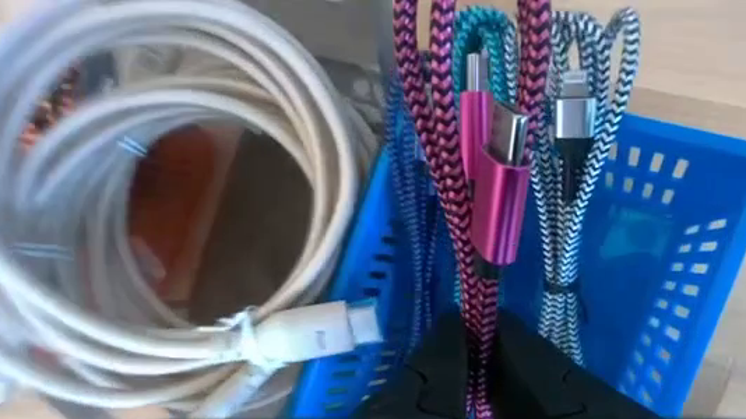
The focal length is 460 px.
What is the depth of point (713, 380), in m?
0.166
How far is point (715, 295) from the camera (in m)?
0.120
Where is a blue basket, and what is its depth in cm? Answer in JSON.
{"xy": [681, 196], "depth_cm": 15.5}
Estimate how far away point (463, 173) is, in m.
0.086
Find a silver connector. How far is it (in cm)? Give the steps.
Pixel: (574, 105)
Endpoints: (573, 139), (578, 70)
Apparent size = sqrt((578 - 573)^2 + (139 - 70)^2) = 69 px
Physical size: about 1.6 cm
Depth = focal length * physical size / apparent size = 460 * 1.6 / 69 = 10.7 cm
